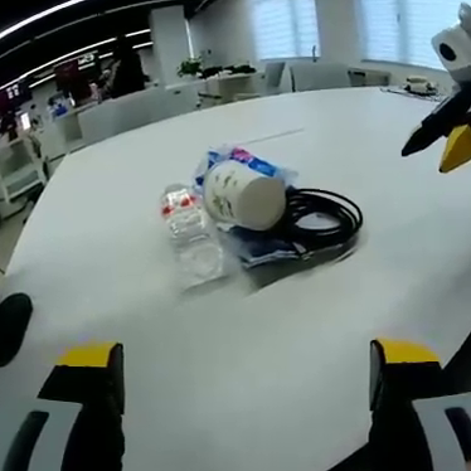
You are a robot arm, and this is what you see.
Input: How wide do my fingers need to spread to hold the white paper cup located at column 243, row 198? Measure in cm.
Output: approx. 5.5 cm
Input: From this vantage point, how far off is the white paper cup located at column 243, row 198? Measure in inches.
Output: approx. 9.6 in
